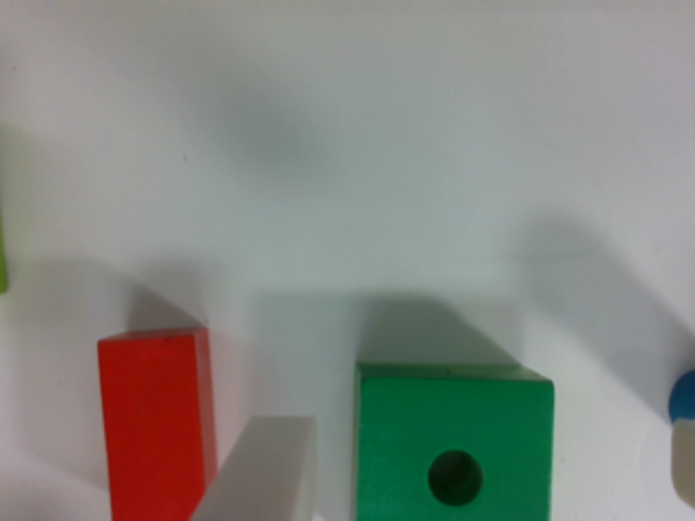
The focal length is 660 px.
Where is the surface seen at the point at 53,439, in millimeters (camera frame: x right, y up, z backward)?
(-101, -62, -230)

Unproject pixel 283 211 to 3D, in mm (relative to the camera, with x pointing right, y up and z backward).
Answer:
(-23, 17, -232)

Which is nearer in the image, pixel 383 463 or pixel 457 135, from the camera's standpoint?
pixel 383 463

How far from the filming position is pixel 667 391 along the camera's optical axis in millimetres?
238

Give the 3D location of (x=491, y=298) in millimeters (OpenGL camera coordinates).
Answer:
(50, -14, -235)

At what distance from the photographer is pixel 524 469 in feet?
0.672

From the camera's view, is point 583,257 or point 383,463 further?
point 583,257

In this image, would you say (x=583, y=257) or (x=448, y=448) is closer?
(x=448, y=448)

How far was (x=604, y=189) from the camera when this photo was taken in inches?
9.30

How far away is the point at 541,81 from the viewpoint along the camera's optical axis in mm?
235

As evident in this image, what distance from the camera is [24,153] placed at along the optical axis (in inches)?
8.99

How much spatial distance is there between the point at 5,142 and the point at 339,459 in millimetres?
158

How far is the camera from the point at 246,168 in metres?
0.231

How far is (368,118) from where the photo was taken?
0.233 metres

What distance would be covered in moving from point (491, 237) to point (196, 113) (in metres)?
0.111

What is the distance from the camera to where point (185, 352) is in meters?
0.204

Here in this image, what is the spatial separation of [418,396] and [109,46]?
0.156 m

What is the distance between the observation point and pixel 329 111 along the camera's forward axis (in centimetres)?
23.2

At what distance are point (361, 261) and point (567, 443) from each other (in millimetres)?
97

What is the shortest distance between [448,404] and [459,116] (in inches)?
3.93

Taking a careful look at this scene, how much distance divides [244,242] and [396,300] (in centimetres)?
5.7
